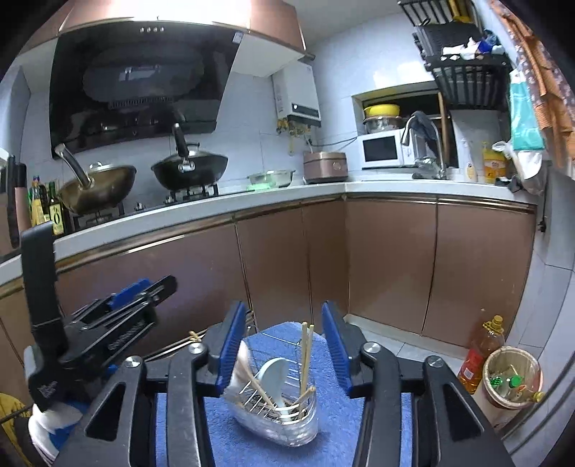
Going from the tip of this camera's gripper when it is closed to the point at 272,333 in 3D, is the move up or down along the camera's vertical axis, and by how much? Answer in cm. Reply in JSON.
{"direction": "down", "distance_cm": 17.8}

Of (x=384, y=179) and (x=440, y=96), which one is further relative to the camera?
(x=384, y=179)

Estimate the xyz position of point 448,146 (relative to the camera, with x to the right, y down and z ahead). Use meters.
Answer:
(0.966, -0.607, 0.925)

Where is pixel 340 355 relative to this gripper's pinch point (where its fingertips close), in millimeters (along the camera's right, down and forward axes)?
(22, 7, -48)

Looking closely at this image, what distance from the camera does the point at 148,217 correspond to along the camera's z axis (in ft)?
1.53

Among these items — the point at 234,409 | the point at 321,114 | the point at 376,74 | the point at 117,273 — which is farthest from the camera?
the point at 321,114

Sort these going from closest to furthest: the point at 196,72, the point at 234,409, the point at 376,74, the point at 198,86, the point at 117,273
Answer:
the point at 234,409, the point at 117,273, the point at 196,72, the point at 198,86, the point at 376,74

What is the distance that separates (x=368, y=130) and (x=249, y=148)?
2.885 feet

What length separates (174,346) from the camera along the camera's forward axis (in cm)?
55.3

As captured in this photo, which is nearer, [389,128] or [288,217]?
[288,217]

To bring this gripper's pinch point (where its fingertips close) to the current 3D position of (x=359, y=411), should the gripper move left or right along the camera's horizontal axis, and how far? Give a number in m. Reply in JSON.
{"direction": "right", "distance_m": 0.125}

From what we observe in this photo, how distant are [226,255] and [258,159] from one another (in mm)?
919

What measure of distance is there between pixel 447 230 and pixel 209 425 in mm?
959

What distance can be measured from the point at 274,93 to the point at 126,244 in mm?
1433

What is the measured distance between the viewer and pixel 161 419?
270 mm

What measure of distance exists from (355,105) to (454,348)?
1.69 m

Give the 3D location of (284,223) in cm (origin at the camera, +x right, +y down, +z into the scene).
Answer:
(-0.1, -9.4, 78.9)

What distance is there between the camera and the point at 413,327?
91.4cm

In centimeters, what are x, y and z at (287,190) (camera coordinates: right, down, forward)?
(1.1, -20.9, 76.6)

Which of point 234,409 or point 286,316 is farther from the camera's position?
point 286,316

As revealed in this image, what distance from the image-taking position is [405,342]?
3.138ft

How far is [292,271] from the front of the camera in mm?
853

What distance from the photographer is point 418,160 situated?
1.07 m

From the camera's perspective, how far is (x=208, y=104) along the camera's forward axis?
905mm

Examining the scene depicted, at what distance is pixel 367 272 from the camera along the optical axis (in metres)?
1.06

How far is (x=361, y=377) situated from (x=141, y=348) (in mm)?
645

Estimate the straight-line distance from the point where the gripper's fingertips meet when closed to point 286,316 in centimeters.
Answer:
77.3
